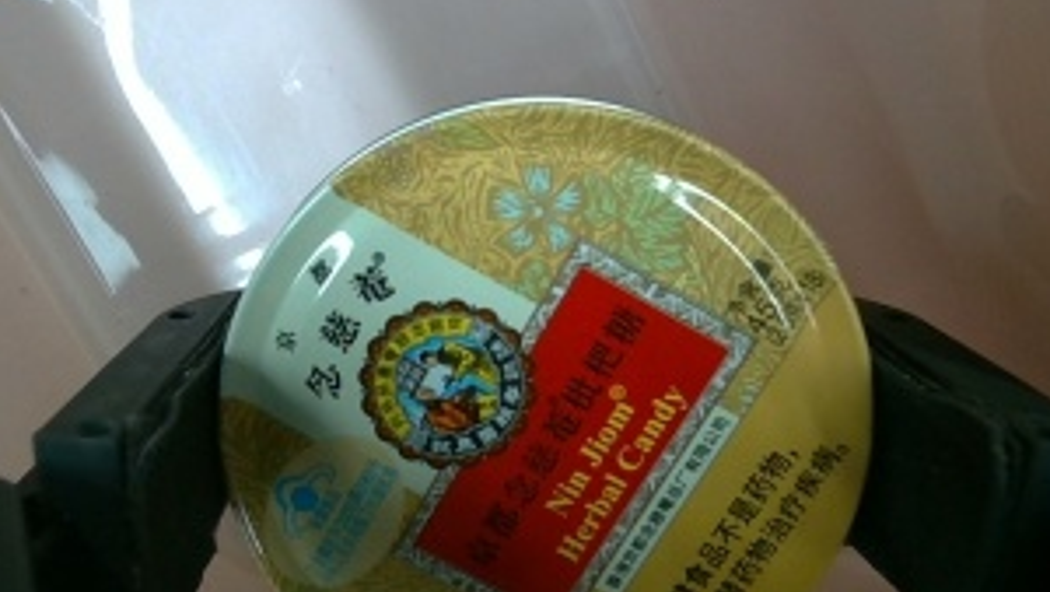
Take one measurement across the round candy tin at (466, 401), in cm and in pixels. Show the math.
True span ~ 6.1 cm
Endpoints: (225, 401), (869, 401)
Apparent span = 869 - 225 = 644 px
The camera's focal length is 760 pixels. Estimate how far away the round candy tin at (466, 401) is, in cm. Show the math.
Depth = focal length * true span / apparent span = 760 * 6.1 / 644 = 7.2 cm
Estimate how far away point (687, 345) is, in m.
0.07
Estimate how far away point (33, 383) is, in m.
0.17
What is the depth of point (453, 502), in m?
0.07
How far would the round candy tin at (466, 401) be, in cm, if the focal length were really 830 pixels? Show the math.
Depth = focal length * true span / apparent span = 830 * 6.1 / 644 = 7.9 cm
